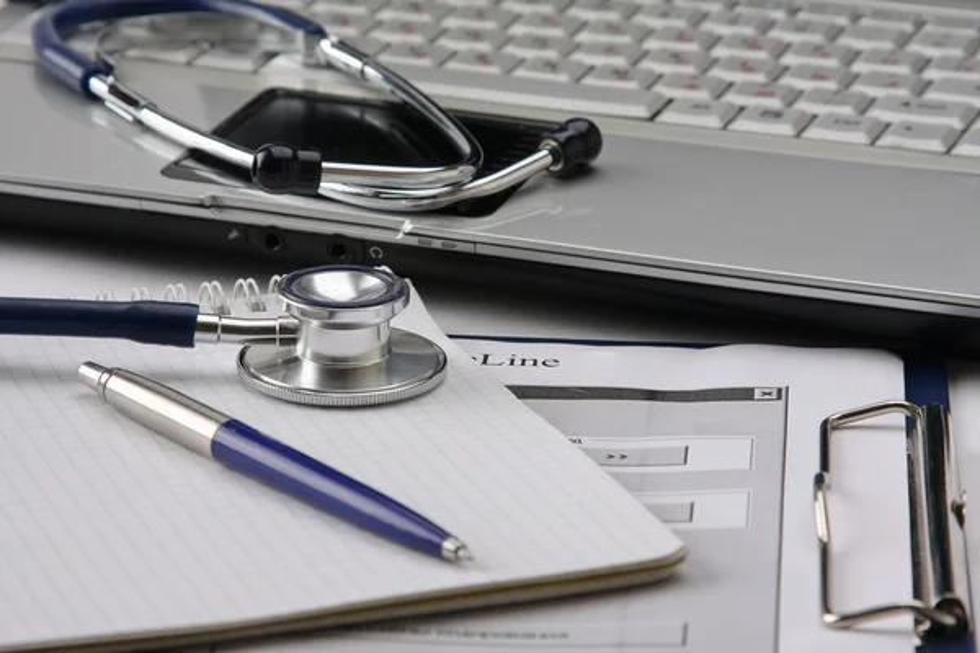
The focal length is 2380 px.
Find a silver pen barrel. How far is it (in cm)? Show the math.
Location: (155, 407)
Edge pixels: (79, 368), (213, 435)
Span in the image = sqrt((213 - 79)^2 + (435 - 368)^2) = 150 px
Actual span: about 4.0 cm
Distance from the camera = focal length * actual span / span in the image = 2380 * 4.0 / 150 = 63.5 cm
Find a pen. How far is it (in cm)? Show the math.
Location: (265, 459)
Edge pixels: (79, 368), (467, 557)
Span in the image = sqrt((467 - 79)^2 + (557 - 368)^2) = 432 px
Actual span: about 11.1 cm
Distance from the camera = focal length * actual span / span in the image = 2380 * 11.1 / 432 = 61.2 cm
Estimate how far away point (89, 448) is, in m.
0.634
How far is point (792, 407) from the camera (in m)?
0.677
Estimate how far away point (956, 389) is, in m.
0.701
